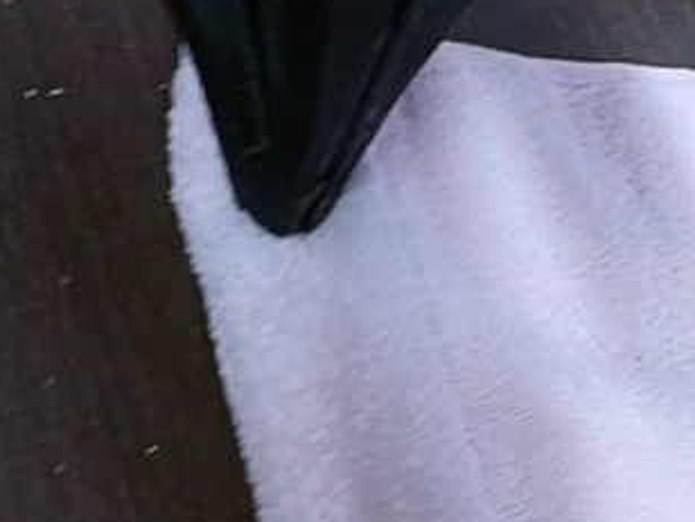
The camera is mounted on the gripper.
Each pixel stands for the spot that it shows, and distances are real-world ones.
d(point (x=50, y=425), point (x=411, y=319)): 0.071 meters
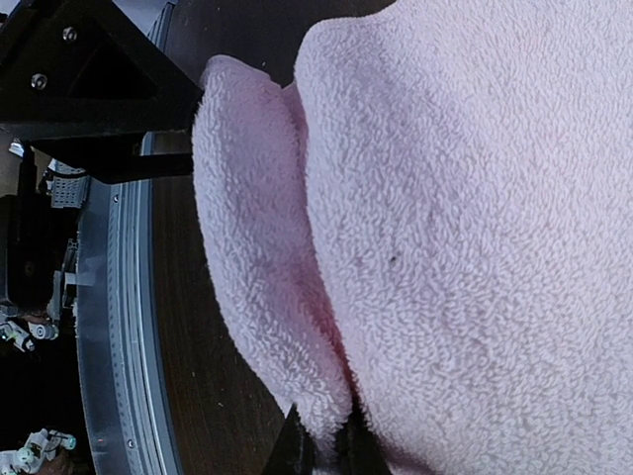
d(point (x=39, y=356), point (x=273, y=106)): 1.049 meters
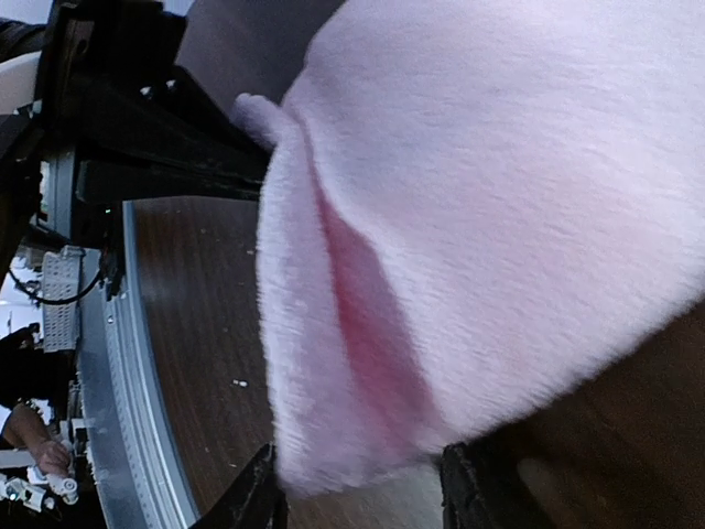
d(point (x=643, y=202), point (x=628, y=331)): 0.027 meters
